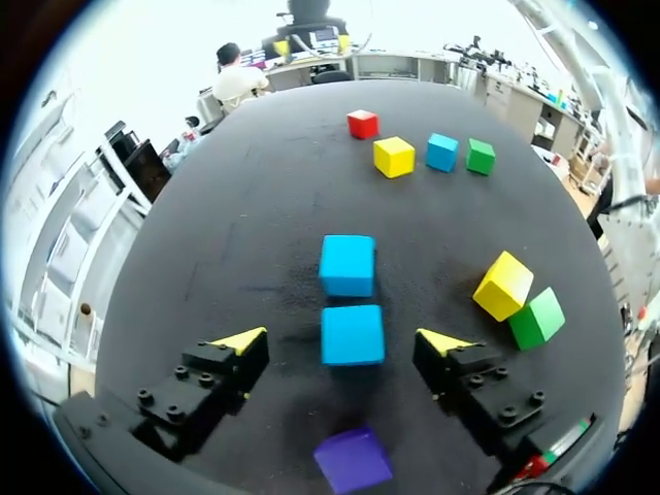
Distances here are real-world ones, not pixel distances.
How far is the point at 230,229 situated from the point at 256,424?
0.576 feet

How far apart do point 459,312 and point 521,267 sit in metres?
0.056

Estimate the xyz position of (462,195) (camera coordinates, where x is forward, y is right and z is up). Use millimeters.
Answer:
(192, 125, 58)

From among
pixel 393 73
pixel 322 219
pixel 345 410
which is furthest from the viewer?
pixel 393 73

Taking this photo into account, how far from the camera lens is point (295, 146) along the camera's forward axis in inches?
10.84

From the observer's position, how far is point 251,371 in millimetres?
84

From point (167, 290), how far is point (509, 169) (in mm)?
437

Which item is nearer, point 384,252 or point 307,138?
point 384,252

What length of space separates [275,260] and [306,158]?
14.9 centimetres

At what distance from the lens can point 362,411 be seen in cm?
10.4

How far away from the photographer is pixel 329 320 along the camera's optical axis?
0.110 meters

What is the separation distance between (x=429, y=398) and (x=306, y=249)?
14.2cm

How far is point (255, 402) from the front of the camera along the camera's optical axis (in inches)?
4.32

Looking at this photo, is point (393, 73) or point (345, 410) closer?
point (345, 410)

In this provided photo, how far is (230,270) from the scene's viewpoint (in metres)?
0.170

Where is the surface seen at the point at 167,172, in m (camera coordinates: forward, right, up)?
(1.219, -1.356, 0.624)

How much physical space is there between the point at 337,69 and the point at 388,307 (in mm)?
2422

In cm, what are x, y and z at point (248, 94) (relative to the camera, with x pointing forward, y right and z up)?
(135.6, -78.0, 133.6)

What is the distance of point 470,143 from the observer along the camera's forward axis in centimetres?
19.7

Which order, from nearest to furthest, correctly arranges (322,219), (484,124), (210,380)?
(210,380) < (322,219) < (484,124)

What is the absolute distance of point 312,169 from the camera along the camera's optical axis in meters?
0.236

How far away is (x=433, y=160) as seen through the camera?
0.211 metres

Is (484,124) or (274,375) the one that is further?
(484,124)
